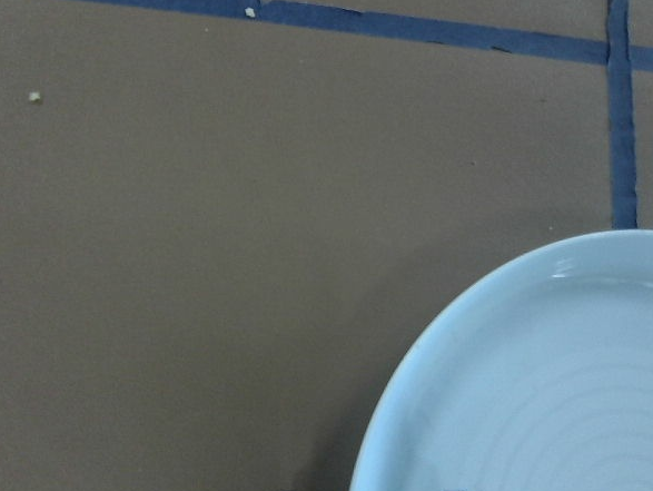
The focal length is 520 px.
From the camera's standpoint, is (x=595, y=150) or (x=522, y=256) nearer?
(x=522, y=256)

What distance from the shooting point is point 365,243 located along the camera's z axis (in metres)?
0.173

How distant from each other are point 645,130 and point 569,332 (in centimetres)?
8.4

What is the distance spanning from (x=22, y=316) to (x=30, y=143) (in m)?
0.056

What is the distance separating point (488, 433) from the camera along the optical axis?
0.161 m

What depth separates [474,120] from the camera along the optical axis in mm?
184

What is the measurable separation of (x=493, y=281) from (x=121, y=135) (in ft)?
0.425

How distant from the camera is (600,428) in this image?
0.164 metres

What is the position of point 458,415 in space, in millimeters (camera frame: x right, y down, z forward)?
(41, 53, 160)

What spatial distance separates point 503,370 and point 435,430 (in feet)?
0.095

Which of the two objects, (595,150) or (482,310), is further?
(595,150)

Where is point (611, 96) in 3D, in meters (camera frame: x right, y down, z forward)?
(0.106, -0.055, 0.190)

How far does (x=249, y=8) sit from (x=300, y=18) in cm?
1.9

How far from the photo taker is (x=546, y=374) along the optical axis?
0.165 meters

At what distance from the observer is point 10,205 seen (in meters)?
0.166

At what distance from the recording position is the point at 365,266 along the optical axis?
0.172 meters

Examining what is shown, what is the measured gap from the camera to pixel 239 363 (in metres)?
0.164

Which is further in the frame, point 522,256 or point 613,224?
point 613,224

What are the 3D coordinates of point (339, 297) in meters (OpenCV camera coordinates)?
(0.004, 0.017, 0.169)

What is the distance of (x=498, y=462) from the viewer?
0.159 m

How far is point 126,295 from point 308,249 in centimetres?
5.9
